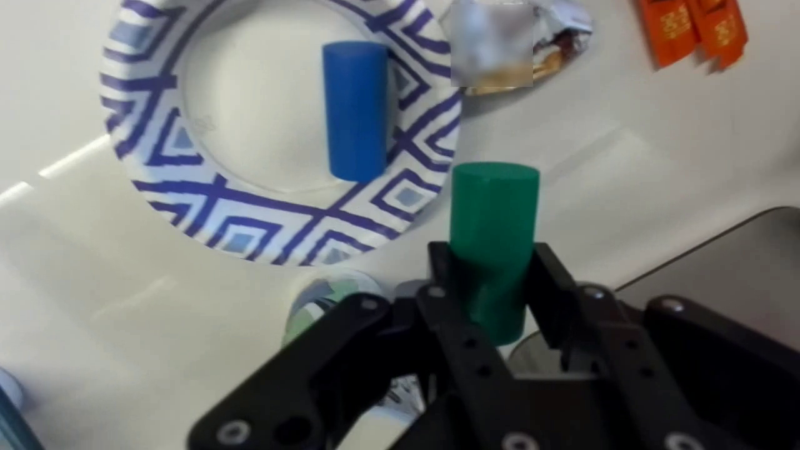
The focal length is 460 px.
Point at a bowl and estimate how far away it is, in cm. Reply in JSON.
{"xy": [269, 227], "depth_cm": 23.6}
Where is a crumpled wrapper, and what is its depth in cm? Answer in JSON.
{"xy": [563, 28], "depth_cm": 18.8}
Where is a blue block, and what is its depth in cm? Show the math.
Position in the image: (354, 113)
Opposite edges: (354, 41), (361, 181)
Size in the image = sqrt((361 - 354)^2 + (181 - 41)^2) = 140 px
Physical size: about 6.5 cm
Depth = focal length * physical size / size in the image = 460 * 6.5 / 140 = 21.4 cm
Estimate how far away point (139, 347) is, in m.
0.29
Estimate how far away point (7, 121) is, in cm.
21.3
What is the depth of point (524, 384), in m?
0.09
